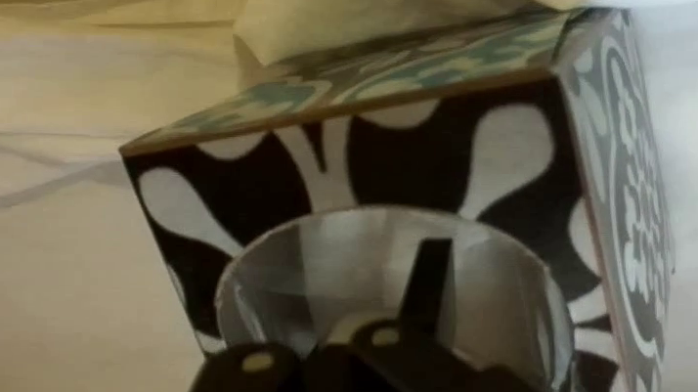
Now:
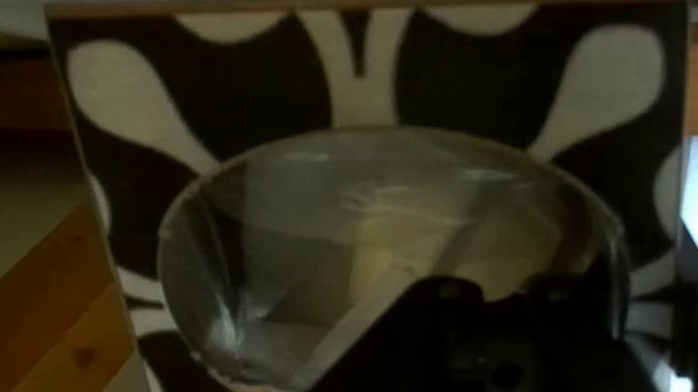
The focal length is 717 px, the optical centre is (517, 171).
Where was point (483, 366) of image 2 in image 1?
on the gripper
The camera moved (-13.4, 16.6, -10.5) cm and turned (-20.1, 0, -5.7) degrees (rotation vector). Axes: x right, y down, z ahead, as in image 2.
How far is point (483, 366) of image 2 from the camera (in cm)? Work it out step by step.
In image 1: it moves with the camera, so can't triangulate
Estimated depth ~ 10.6 cm
